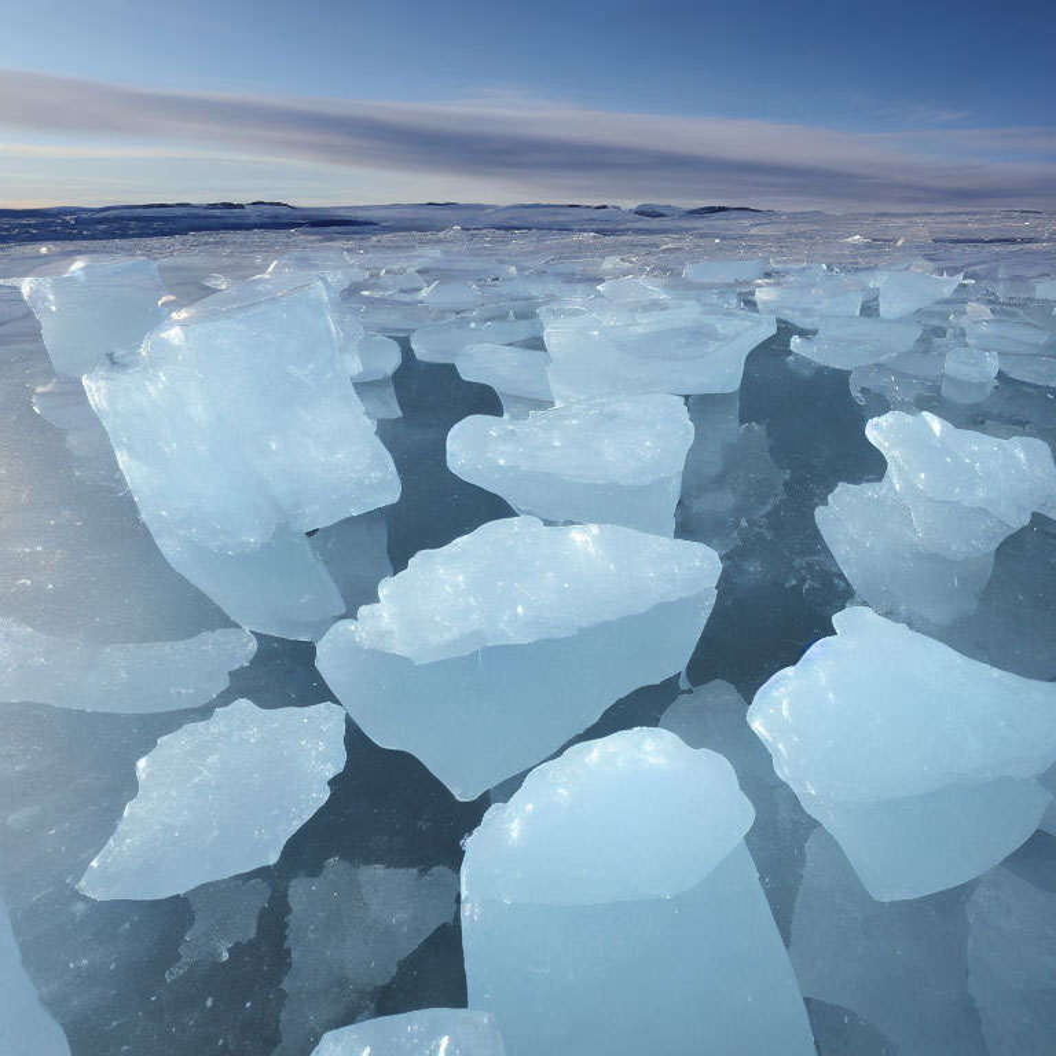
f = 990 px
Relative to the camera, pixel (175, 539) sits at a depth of 5.9 ft.
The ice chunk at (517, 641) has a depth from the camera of 4.7 ft.
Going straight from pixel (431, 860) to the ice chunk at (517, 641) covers 1.1 ft.
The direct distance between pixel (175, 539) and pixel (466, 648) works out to 2.2 ft.
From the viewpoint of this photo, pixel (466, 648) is 4.7 ft away.
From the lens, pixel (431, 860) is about 4.4 ft away.
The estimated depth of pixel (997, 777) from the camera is 4.3 ft.
